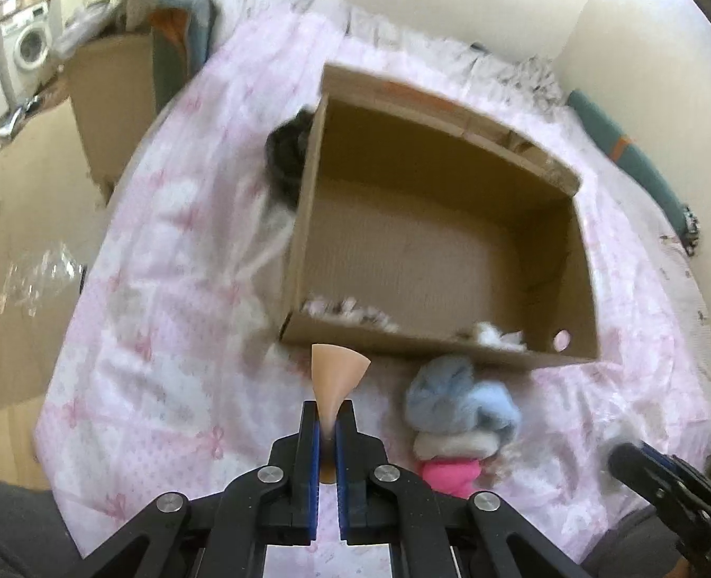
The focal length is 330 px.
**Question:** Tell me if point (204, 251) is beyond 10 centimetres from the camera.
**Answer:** yep

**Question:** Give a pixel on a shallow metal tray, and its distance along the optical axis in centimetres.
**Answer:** I'd need a view that shows the shallow metal tray, and this one doesn't.

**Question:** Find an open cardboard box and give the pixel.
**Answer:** (436, 342)

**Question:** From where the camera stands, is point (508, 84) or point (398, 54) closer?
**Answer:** point (398, 54)

